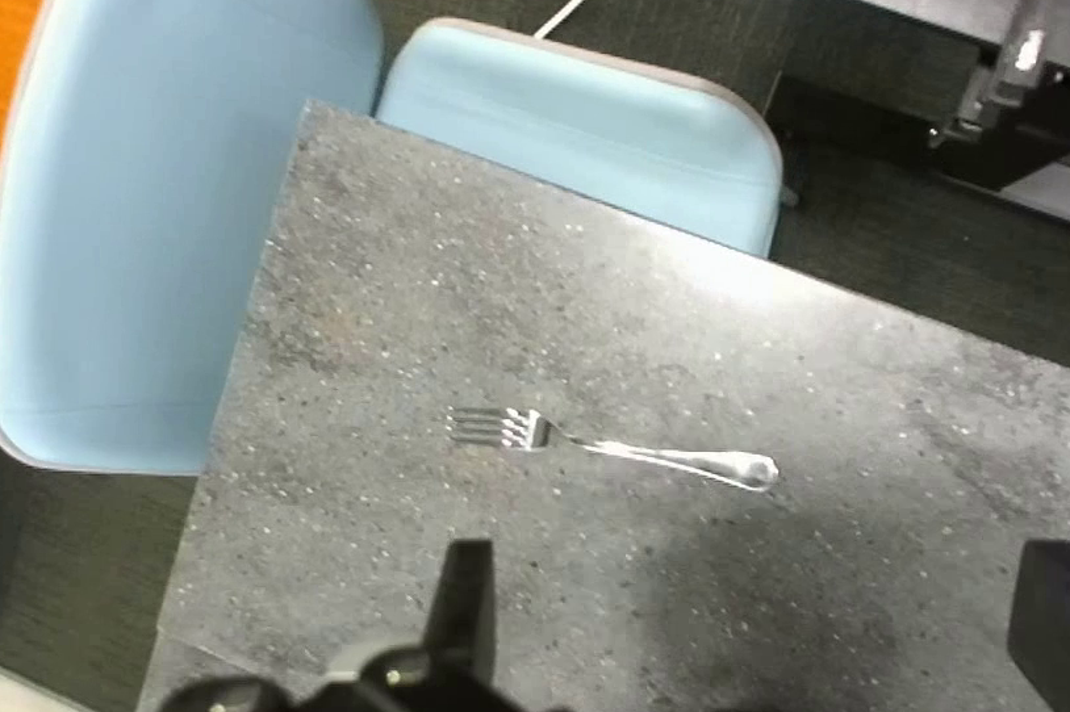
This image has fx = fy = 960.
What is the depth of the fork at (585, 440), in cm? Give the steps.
Actual size: about 21.0 cm
Edges: (448, 418), (776, 472)
Size in pixels = sqrt((776 - 448)^2 + (472 - 418)^2) = 332 px
Depth = focal length * actual size / size in pixels = 960 * 21.0 / 332 = 60.7 cm
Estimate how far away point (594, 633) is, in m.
0.620
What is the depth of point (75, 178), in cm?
73.5
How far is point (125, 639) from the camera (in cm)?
188.3
